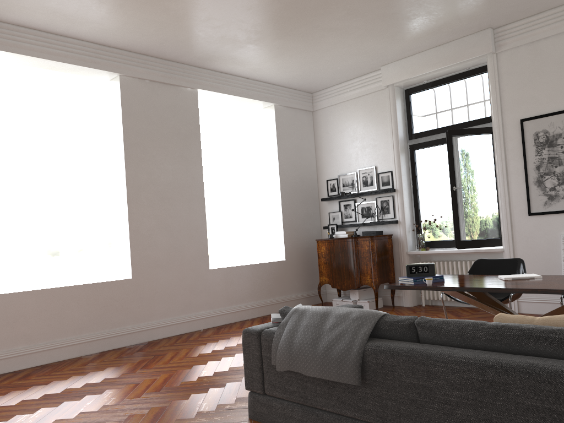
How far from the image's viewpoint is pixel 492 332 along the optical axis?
2426 mm

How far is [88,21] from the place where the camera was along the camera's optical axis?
19.0ft

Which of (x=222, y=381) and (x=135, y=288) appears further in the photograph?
(x=135, y=288)

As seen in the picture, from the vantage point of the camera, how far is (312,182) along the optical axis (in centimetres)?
925

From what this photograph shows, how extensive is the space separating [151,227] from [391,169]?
13.2 feet

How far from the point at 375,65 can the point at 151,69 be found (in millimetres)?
3586

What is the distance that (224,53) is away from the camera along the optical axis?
705cm

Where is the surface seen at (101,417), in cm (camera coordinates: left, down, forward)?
(139, 151, 376)

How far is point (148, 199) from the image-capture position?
6.83m

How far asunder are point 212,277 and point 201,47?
3.36 metres

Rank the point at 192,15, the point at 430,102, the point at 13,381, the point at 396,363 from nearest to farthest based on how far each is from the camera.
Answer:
the point at 396,363 < the point at 13,381 < the point at 192,15 < the point at 430,102

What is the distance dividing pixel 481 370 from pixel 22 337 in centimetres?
515

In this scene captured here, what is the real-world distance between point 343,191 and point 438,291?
7.41 feet

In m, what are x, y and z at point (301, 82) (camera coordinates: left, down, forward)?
(-0.34, -2.47, 8.67)

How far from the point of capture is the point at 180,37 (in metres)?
6.41

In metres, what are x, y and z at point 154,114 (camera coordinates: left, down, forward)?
(1.83, -1.54, 6.99)

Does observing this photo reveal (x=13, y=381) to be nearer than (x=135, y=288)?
Yes

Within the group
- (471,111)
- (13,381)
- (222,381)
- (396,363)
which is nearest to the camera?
(396,363)

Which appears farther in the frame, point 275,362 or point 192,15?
point 192,15

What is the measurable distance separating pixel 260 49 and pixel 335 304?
4314 mm

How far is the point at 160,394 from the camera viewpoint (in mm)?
4237

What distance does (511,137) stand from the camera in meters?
6.78

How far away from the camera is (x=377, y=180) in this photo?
8.39 m
